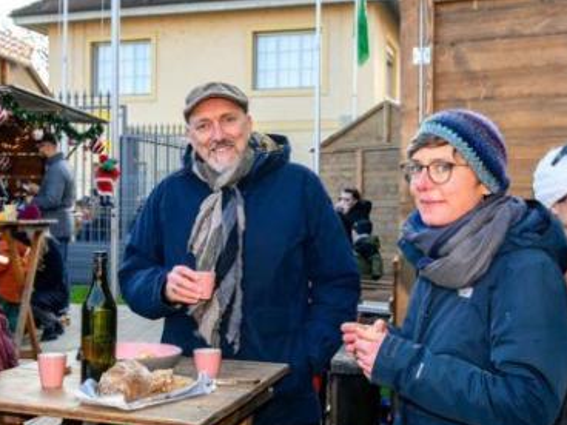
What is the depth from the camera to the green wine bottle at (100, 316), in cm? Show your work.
Edge pixels: (103, 251), (96, 381)
True size across the line of sight ~ 35.5 cm
Size in pixels = sqrt((103 - 96)**2 + (381 - 251)**2) = 130 px
Focal length ~ 920 px
Depth = focal length * true size / size in pixels = 920 * 35.5 / 130 = 251.2 cm
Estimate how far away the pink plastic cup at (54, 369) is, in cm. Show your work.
Edge pixels: (52, 352), (52, 390)
True size across the line of sight ~ 9.7 cm
Size in pixels = 390 - 352 = 38 px
Depth = focal length * true size / size in pixels = 920 * 9.7 / 38 = 234.8 cm
